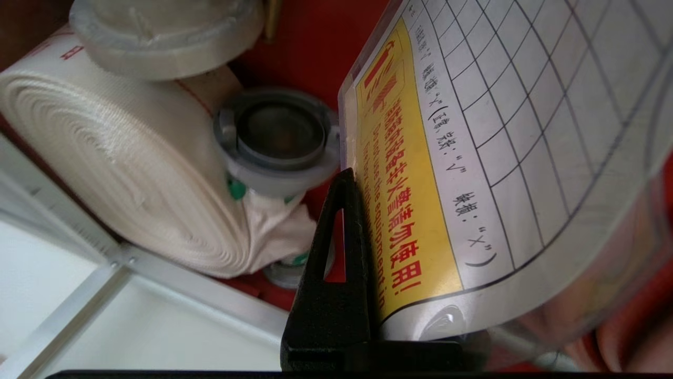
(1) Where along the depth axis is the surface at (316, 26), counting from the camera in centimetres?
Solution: 24.9
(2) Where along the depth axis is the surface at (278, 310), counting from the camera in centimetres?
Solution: 38.4
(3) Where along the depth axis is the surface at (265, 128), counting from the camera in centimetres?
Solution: 26.4
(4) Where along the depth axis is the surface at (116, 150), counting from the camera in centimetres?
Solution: 25.3
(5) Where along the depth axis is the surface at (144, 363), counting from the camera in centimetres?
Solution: 37.3
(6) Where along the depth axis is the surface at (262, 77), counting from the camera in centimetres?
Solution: 29.9
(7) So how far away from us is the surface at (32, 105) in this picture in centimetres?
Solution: 22.6
